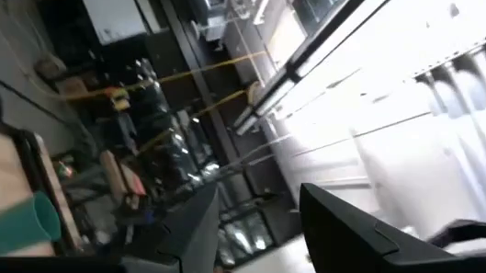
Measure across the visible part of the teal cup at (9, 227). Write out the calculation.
Actual size ≈ 6.0 cm
Opposite edges: (5, 210), (16, 249)
Size in pixels = √((16 − 5)² + (249 − 210)²) = 41 px
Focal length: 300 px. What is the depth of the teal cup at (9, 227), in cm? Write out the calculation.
Depth = focal length × actual size / size in pixels = 300 × 6.0 / 41 = 43.9 cm
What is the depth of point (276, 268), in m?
4.645
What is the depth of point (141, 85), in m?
4.729
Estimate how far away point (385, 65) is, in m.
2.273
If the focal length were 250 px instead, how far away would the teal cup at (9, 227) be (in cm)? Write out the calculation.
Depth = focal length × actual size / size in pixels = 250 × 6.0 / 41 = 36.6 cm
